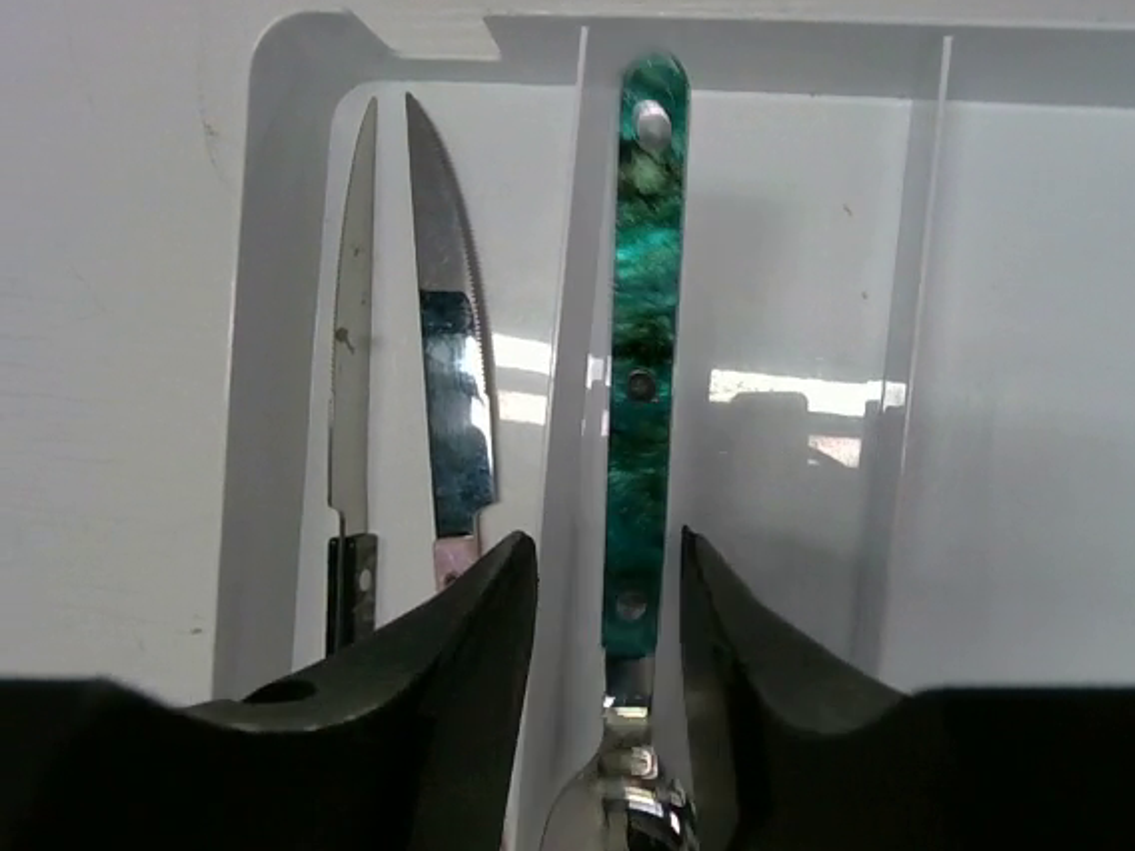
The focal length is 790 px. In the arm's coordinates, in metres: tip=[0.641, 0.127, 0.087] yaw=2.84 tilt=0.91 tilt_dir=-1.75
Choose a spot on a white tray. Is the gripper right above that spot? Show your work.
White tray: at (974, 440)
Where the gripper would land: (606, 550)
Gap right in the image ≈ 0.083 m
Gap up in the image ≈ 0.024 m
Image right, in the arm's axes = (cos(yaw), sin(yaw)) = (cos(2.84), sin(2.84)) = (-0.955, 0.297)
Image up, in the arm's axes = (-sin(yaw), cos(yaw)) = (-0.297, -0.955)
Move = gap right × image right + gap up × image up = 0.083 × (-0.955, 0.297) + 0.024 × (-0.297, -0.955) = (-0.086, 0.002) m
Target = tip + move = (0.641, 0.127) + (-0.086, 0.002) = (0.555, 0.129) m
Distance to move = √((-0.086)² + 0.002²) = 0.086 m
Lined up (within 0.02 m)? 0.086 ≥ 0.02, so no
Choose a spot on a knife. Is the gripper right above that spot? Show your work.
Knife: at (450, 296)
Where the gripper would land: (606, 550)
Gap right in the image ≈ -0.055 m
Gap up in the image ≈ 0.062 m
Image right, in the arm's axes = (cos(yaw), sin(yaw)) = (cos(2.84), sin(2.84)) = (-0.955, 0.297)
Image up, in the arm's axes = (-sin(yaw), cos(yaw)) = (-0.297, -0.955)
Move = gap right × image right + gap up × image up = -0.055 × (-0.955, 0.297) + 0.062 × (-0.297, -0.955) = (0.034, -0.076) m
Target = tip + move = (0.641, 0.127) + (0.034, -0.076) = (0.675, 0.051) m
Distance to move = √(0.034² + (-0.076)²) = 0.083 m
Lined up (within 0.02 m)? 0.083 ≥ 0.02, so no
